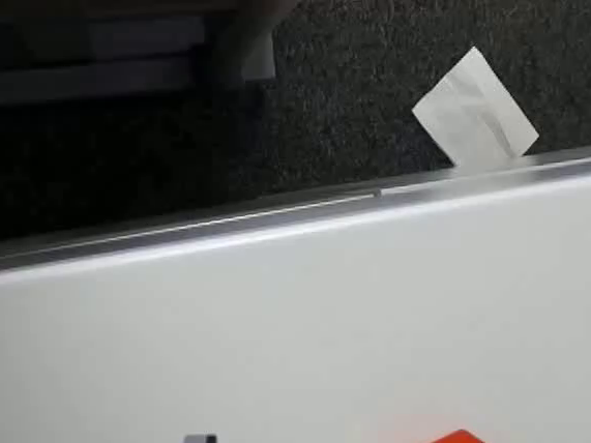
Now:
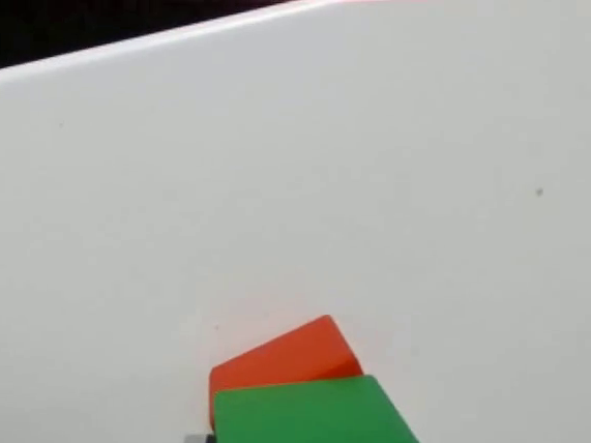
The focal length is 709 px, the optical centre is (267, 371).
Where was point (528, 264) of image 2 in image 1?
out of view
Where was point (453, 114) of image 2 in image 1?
[563, 283]
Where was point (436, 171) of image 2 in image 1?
[548, 323]
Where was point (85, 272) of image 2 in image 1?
[283, 391]
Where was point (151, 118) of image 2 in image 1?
[349, 276]
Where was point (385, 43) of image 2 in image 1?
[520, 231]
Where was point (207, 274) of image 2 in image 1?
[376, 395]
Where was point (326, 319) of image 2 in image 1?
[463, 432]
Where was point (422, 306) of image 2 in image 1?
[531, 424]
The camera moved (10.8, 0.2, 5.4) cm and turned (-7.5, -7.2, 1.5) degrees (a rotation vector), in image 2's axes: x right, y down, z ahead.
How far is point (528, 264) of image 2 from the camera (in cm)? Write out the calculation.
Match in image 1: out of view, so can't triangulate
Depth ≈ 25.9 cm
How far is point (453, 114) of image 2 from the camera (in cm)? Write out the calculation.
Match in image 1: (563, 283)
Lens distortion: small
Without the rotation = (563, 283) rotated by (7.5, 7.2, -1.5) degrees = (680, 168)
Disparity in x = 680 - 453 = 227 px
Pixels from centre = 680 - 267 = 413 px
Depth = (focal length × move right - pixels from centre × move ahead) / disparity = (709 × 10.8 - 413 × 5.4) / 227 = (7657.2 - 2230.2) / 227 = 5427 / 227 = 23.9 cm
